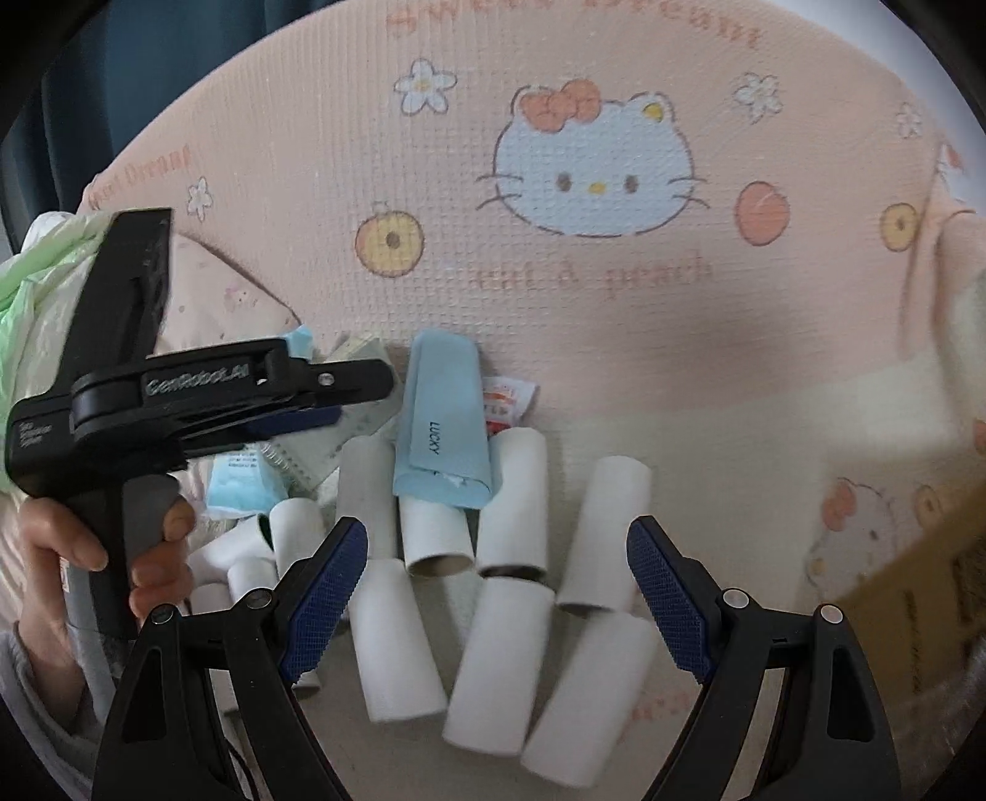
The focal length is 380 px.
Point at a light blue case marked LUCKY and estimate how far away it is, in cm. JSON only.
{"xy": [443, 451], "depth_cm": 22.0}
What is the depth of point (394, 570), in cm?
20.7
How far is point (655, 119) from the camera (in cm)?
22.7
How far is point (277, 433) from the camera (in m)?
0.182
